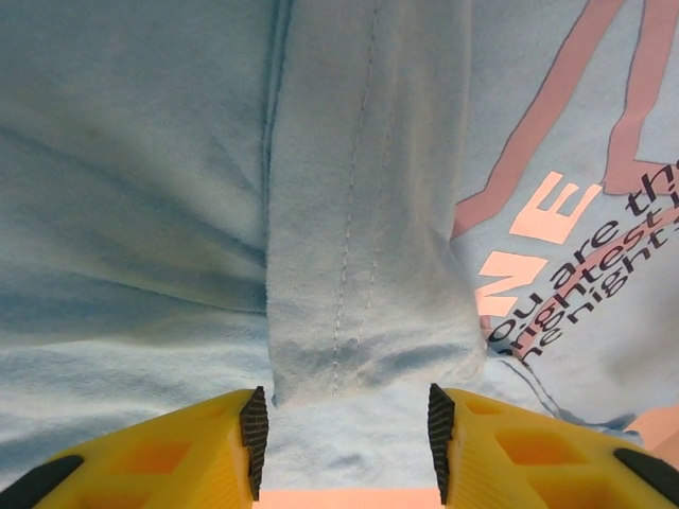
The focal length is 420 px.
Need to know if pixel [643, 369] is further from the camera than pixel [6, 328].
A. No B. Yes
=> B
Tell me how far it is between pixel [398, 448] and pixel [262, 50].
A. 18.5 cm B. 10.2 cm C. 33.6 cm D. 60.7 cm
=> A
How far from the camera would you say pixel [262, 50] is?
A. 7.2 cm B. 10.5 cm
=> A
